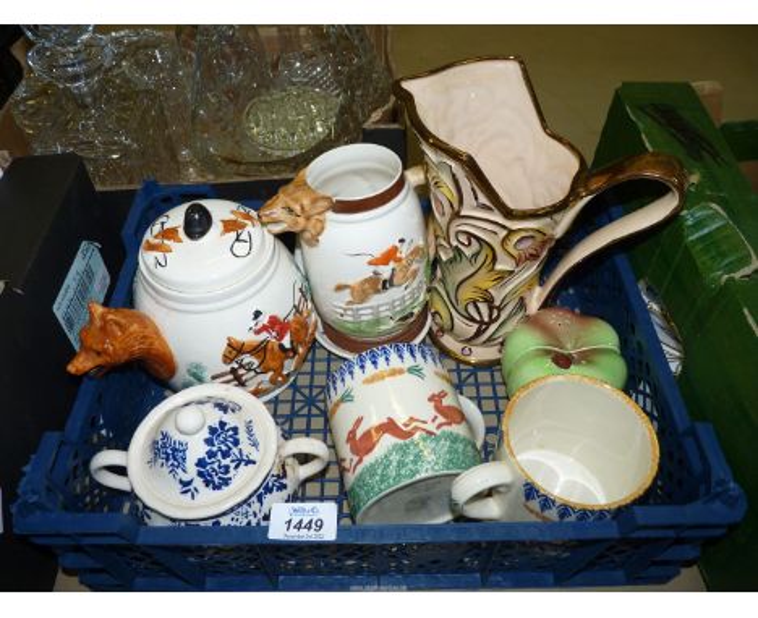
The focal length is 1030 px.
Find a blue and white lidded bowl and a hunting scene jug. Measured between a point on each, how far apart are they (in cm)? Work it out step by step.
Blue and white lidded bowl: pixel (209, 460), depth ≈ 67.2 cm
Hunting scene jug: pixel (208, 306), depth ≈ 70.6 cm
Gap in the image plane ≈ 10.0 cm
Depth gap = 70.6 − 67.2 = 3.4 cm
Distance = √(gap in the image plane² + depth gap²) = √(10.0² + 3.4²) = 10.6 cm
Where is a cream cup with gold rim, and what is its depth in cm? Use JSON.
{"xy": [562, 455], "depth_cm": 76.5}
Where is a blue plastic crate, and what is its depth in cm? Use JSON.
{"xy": [383, 552], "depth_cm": 68.7}
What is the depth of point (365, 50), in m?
1.033
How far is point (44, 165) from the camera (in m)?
0.826
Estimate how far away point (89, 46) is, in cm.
98.5
